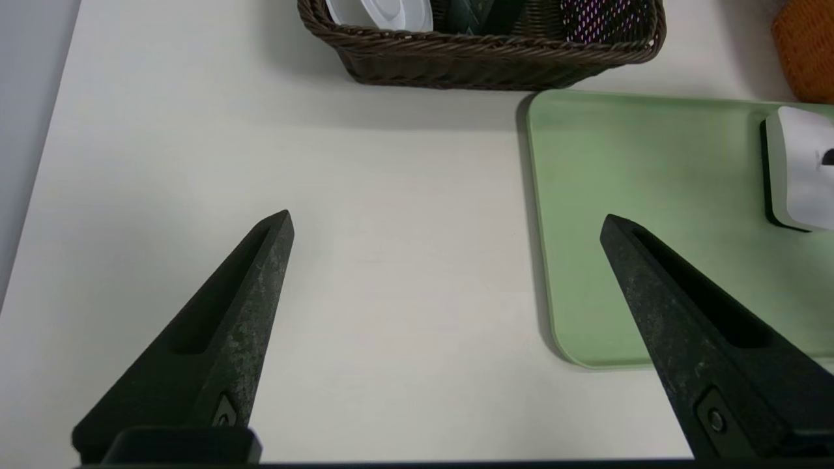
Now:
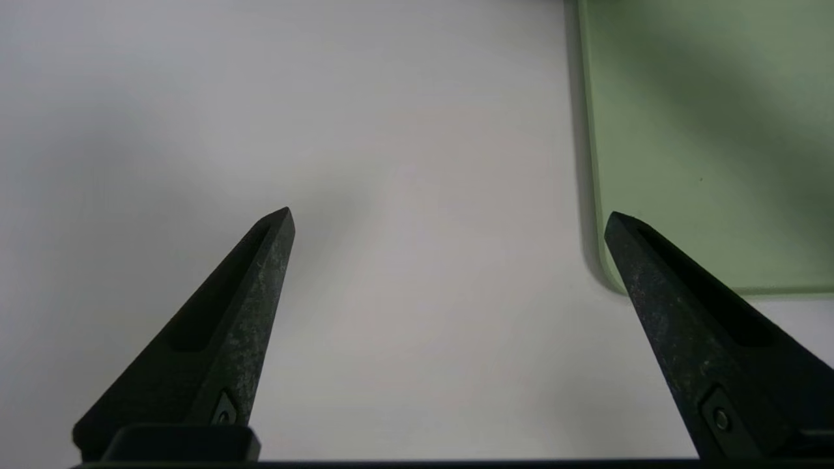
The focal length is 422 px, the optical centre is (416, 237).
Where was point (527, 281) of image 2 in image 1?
[492, 350]
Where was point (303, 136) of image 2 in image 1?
[316, 237]
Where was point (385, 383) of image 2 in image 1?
[378, 436]
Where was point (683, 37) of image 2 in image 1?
[610, 156]
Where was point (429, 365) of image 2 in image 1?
[413, 421]
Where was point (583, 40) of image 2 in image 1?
[531, 161]
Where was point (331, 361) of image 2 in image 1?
[334, 418]
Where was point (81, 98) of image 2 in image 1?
[149, 209]
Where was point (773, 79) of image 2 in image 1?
[682, 187]
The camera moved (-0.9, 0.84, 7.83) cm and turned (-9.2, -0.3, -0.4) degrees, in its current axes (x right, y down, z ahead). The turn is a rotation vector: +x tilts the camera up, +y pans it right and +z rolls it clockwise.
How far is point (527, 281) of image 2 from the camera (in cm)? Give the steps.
Same point in image 1: (492, 350)
Lens distortion: small
Without the rotation = (492, 350) rotated by (9.2, 0.3, 0.4) degrees = (491, 280)
Parallax in x = 491 - 527 = -36 px
Pixels from centre = 491 - 416 = 75 px
Depth = (focal length × move right - pixels from centre × move ahead) / parallax = (422 × (-0.9) - 75 × 7.83) / (-36) = (-379.8 - 587.25) / (-36) = -967.05 / (-36) = 26.9 cm
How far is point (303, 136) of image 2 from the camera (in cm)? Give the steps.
Same point in image 1: (316, 237)
Lens distortion: small
Without the rotation = (316, 237) rotated by (9.2, 0.3, 0.4) degrees = (317, 168)
Parallax in y = 168 - 136 = 32 px
Pixels from centre = 168 - 237 = -69 px
Depth = (focal length × move down - pixels from centre × move ahead) / parallax = (422 × 0.84 - (-69) × 7.83) / 32 = (354.48 - (-540.27)) / 32 = 894.75 / 32 = 28.0 cm
